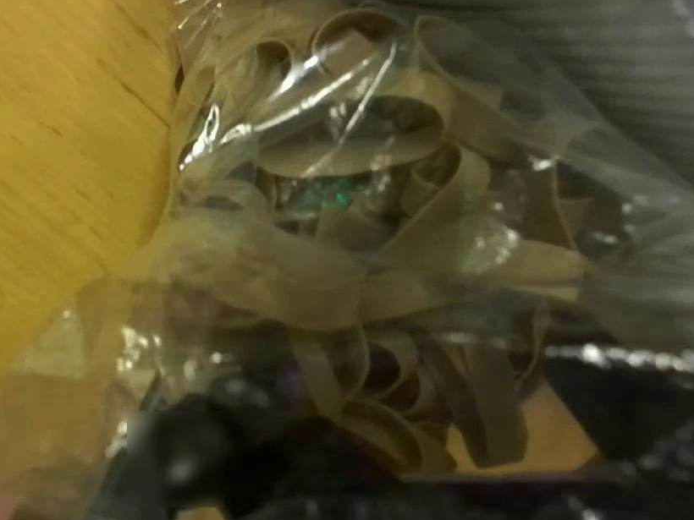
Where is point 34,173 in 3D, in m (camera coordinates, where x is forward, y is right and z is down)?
(0.243, -0.126, -0.035)

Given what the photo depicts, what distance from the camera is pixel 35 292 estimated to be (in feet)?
0.85

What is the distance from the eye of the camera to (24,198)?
246 millimetres

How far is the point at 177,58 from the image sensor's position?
9.35 inches

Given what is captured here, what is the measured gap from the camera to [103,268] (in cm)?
26.5

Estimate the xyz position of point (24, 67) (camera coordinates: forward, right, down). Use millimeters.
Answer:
(229, -121, -73)

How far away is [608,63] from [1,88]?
208mm

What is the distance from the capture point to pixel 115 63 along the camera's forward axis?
237mm

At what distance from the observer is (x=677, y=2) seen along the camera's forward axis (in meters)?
0.12

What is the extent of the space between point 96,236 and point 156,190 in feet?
0.11

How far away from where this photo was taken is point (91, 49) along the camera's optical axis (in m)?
0.23

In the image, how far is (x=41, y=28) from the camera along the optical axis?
0.23 metres

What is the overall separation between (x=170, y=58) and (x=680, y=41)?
0.18 meters

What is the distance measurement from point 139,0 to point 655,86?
0.590 feet

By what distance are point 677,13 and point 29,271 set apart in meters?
0.24

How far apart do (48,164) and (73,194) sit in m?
0.01

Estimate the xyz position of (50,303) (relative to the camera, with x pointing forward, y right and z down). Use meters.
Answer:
(0.264, -0.130, 0.019)

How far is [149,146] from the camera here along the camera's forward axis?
0.25m
